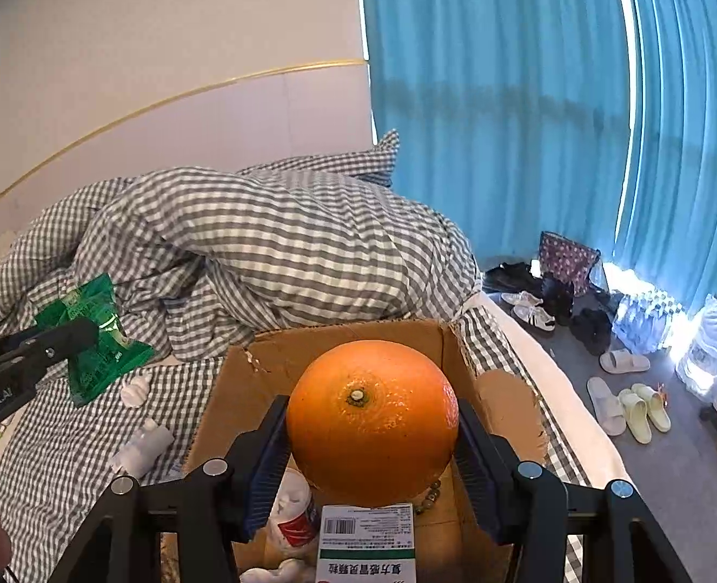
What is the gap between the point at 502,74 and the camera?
3.947 ft

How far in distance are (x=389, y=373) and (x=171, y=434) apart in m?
0.48

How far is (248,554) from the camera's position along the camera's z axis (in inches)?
9.64

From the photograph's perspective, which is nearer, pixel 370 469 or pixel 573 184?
pixel 370 469

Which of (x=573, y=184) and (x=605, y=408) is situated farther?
(x=573, y=184)

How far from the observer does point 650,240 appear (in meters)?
1.43

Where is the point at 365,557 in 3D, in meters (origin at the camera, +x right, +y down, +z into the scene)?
(0.003, 0.196, 0.191)

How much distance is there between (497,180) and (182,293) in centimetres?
148.8

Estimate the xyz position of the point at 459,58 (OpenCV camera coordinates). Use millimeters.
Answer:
(422, -1026, 1154)

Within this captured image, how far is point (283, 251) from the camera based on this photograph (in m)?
0.37

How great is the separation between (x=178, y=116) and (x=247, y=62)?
0.35m

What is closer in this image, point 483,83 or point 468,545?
point 468,545

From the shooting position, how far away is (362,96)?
3.841ft

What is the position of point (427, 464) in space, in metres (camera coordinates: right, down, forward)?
(0.020, 0.049, 0.085)

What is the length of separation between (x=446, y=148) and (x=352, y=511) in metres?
1.47

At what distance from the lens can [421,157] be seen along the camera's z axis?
1.39m

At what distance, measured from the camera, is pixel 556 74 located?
3.916ft

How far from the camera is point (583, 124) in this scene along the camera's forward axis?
1330mm

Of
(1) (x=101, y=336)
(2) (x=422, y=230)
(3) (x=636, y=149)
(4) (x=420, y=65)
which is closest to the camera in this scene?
(1) (x=101, y=336)

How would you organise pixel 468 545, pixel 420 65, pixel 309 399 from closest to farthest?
pixel 309 399 < pixel 468 545 < pixel 420 65

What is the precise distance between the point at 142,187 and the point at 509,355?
62.1 centimetres

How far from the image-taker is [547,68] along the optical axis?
1.18 meters

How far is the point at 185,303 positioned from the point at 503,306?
4.600ft
